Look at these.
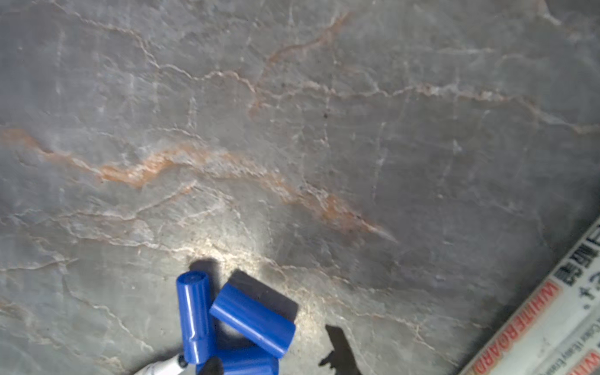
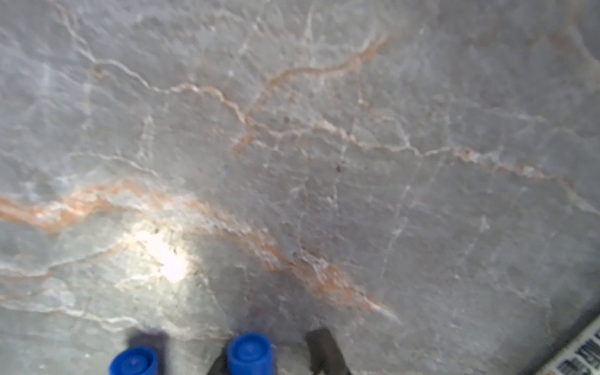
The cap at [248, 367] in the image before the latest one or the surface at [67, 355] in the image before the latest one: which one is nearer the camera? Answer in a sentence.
The cap at [248, 367] in the image before the latest one is in front.
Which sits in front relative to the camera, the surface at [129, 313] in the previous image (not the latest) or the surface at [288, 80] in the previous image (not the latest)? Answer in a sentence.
The nearer one is the surface at [288, 80] in the previous image (not the latest).
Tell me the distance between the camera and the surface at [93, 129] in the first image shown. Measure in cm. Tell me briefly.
Approximately 11.4 cm.
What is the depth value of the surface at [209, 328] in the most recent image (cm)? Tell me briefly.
It's 8.7 cm away.
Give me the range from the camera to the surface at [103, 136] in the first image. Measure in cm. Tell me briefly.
About 11.4 cm from the camera.
